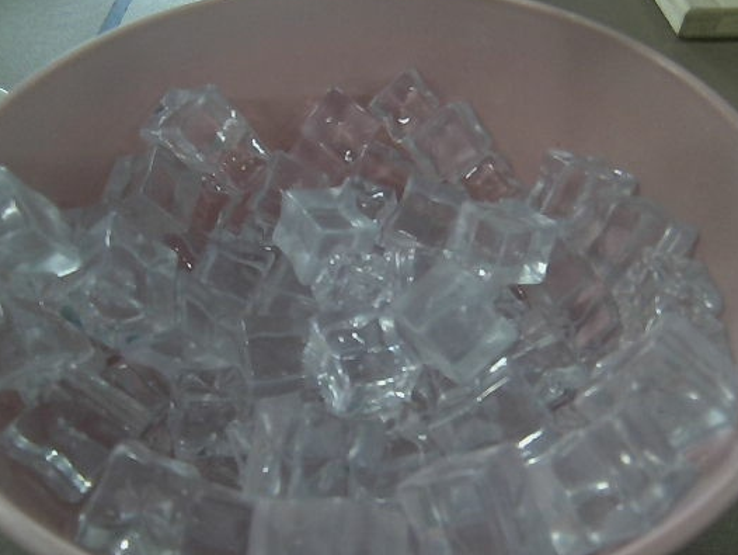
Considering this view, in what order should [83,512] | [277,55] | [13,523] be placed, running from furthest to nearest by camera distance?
[277,55] → [83,512] → [13,523]

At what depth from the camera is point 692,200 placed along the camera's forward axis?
17.8 centimetres

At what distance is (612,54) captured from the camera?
19.1 cm

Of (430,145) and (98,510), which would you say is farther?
(430,145)

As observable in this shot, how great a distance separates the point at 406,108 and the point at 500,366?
0.11 metres

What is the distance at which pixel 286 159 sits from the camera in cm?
22.3

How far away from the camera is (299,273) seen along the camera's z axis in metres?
0.19

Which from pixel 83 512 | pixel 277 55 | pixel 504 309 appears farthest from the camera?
pixel 277 55

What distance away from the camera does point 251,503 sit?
124 mm

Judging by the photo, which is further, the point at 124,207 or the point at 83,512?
the point at 124,207

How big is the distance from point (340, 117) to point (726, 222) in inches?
5.11

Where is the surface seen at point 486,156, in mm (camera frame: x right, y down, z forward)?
(40, -41, 227)

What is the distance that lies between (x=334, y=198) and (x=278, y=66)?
5.7 cm

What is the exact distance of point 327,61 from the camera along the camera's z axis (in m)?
0.23

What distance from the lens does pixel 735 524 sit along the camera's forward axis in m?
0.20

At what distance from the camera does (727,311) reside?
156 mm

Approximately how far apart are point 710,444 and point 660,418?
0.034 ft

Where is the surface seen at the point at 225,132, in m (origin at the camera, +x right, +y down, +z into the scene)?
(-0.047, -0.048, 0.215)

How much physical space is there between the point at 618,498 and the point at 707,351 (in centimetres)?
3.8

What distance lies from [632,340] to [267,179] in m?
0.12

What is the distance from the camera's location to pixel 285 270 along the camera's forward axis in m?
0.20

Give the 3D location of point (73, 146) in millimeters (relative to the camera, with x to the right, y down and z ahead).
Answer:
(-87, -39, 192)

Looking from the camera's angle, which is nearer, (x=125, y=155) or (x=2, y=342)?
(x=2, y=342)
